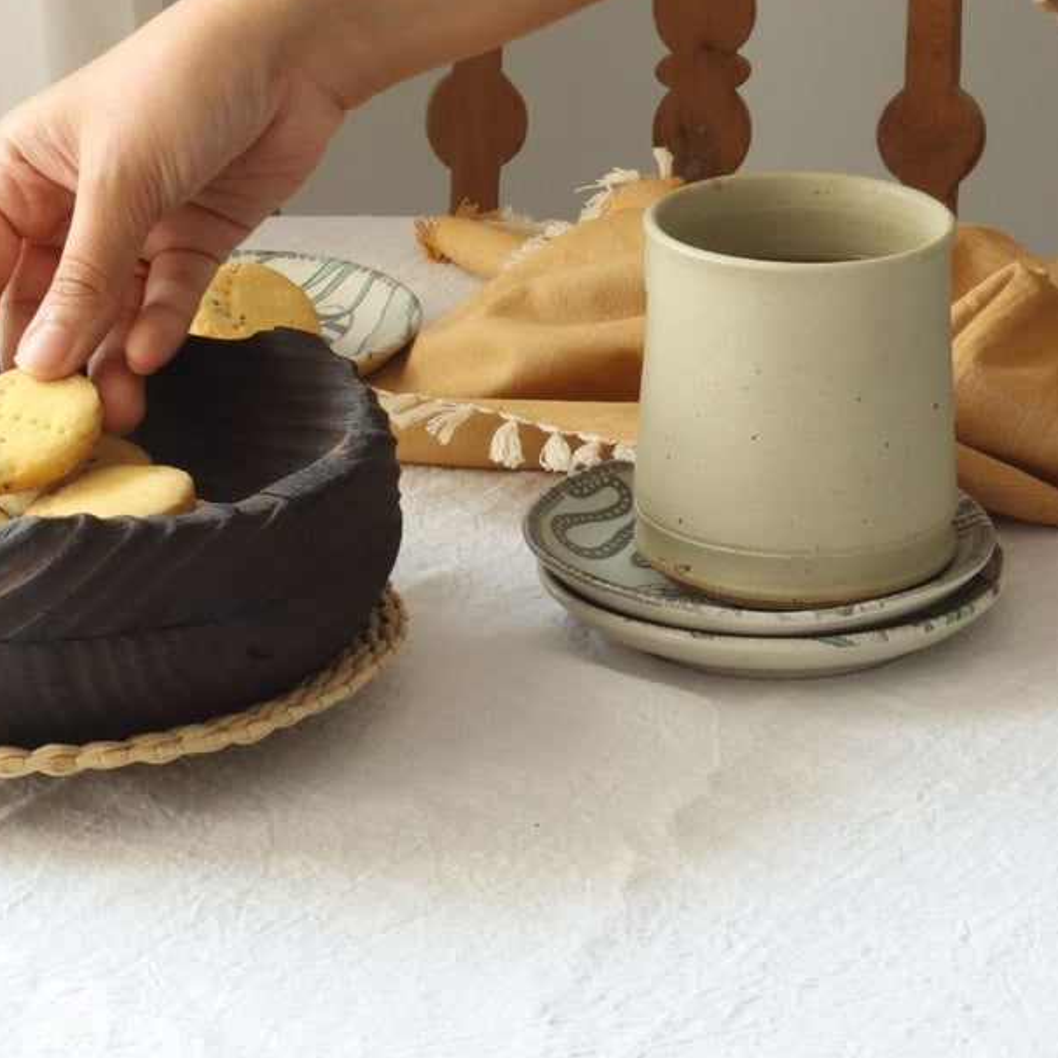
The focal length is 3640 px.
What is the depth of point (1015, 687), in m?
1.030
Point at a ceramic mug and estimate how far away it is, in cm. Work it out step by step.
Location: (795, 388)
Edges: (791, 604), (800, 173)
Size in pixels = sqrt((800 - 791)**2 + (604 - 173)**2) = 431 px
Physical size ~ 12.2 cm
Distance = focal length * physical size / size in pixels = 3640 * 12.2 / 431 = 103.0 cm
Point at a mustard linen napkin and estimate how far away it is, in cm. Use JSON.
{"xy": [1020, 362], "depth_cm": 116.2}
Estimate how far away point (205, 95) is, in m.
1.101
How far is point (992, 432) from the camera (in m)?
1.140
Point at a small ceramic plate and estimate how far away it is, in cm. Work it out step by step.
Location: (650, 594)
Edges: (526, 538), (955, 590)
Size in pixels = sqrt((955 - 526)**2 + (590 - 538)**2) = 432 px
Physical size ~ 12.7 cm
Distance = focal length * physical size / size in pixels = 3640 * 12.7 / 432 = 107.0 cm
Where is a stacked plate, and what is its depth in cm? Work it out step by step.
Location: (728, 629)
Edges: (540, 564), (980, 617)
Size in pixels = sqrt((980 - 540)**2 + (617 - 564)**2) = 443 px
Physical size ~ 12.7 cm
Distance = focal length * physical size / size in pixels = 3640 * 12.7 / 443 = 104.4 cm
